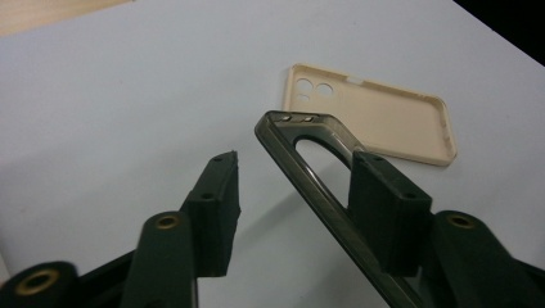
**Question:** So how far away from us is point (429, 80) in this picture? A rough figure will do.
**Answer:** Approx. 316mm

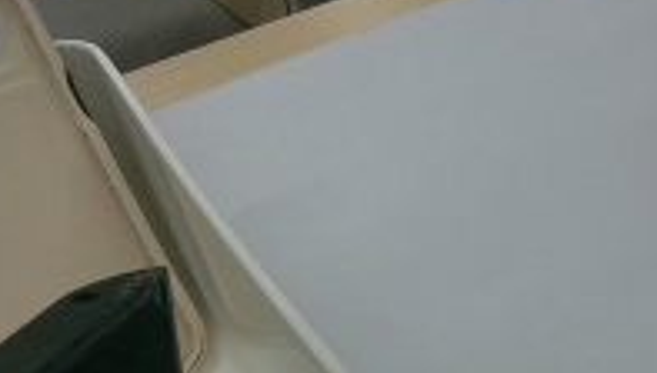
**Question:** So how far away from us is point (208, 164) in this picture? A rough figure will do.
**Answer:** Approx. 369mm

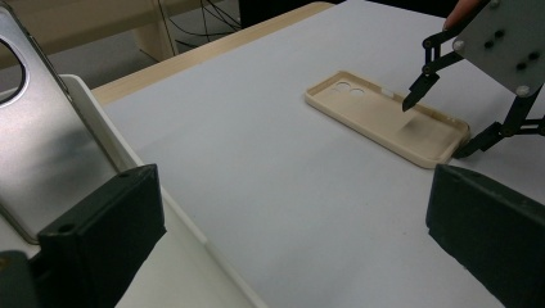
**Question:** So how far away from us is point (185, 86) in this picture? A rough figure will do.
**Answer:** Approx. 379mm

